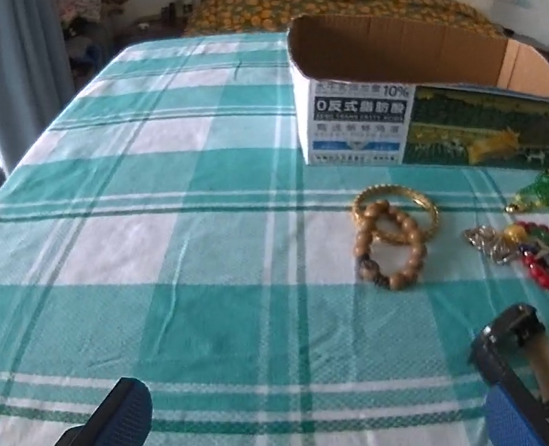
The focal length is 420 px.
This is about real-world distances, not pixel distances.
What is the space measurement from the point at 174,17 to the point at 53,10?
0.913 metres

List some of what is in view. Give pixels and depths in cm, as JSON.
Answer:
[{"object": "teal-and-white checked bedsheet", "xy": [181, 249], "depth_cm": 28.7}]

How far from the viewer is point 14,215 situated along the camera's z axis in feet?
1.079

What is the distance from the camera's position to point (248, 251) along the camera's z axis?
284 millimetres

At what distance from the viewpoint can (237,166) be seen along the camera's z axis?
14.60 inches

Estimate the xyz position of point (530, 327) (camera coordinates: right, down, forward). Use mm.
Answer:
(140, 55, 199)

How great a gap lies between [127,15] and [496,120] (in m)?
2.576

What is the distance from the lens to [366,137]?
0.352 m

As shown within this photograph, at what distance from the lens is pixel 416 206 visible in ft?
1.050

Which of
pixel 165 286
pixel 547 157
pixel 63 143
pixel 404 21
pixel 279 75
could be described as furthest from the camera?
pixel 279 75

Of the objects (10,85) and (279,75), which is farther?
(10,85)

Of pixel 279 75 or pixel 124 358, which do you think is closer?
pixel 124 358

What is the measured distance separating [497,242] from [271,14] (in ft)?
6.439

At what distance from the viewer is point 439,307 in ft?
0.787

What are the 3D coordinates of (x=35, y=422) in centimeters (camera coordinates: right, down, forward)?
(-13.0, 10.1, 18.2)

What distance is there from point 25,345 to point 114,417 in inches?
7.03

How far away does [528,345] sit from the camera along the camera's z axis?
0.655 ft

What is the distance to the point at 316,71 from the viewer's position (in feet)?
1.661
